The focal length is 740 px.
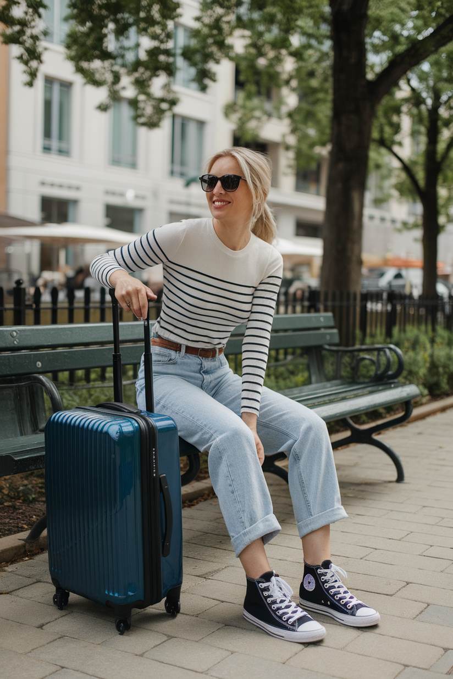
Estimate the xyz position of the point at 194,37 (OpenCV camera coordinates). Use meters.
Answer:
(-0.44, -4.23, 10.36)

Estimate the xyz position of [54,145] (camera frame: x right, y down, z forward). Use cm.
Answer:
(-562, -632, 2416)

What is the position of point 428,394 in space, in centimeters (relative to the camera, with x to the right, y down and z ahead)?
(238, 64, 872)

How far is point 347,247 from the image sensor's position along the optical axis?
8555 millimetres

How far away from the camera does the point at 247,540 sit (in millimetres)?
2652

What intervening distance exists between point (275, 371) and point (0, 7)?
479 centimetres

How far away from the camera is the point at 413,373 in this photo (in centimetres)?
823

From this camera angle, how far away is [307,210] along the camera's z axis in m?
37.6

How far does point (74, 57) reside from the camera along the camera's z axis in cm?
911

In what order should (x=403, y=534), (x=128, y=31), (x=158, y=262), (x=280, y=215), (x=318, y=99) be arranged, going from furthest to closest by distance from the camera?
(x=280, y=215), (x=318, y=99), (x=128, y=31), (x=403, y=534), (x=158, y=262)

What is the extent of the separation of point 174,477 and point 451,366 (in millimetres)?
6924

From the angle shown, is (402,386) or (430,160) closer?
(402,386)

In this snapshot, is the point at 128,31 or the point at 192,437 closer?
the point at 192,437

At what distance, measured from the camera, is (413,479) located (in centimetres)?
507

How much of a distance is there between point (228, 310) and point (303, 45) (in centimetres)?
940

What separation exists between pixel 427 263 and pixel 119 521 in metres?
13.5

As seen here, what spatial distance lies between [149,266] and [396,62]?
21.7 feet

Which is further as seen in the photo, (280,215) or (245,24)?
(280,215)

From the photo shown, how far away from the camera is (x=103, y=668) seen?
239 centimetres

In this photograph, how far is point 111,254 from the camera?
3.11 meters

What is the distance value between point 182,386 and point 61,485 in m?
0.64

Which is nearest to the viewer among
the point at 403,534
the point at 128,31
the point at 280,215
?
the point at 403,534

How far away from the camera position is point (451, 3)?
7.82 meters
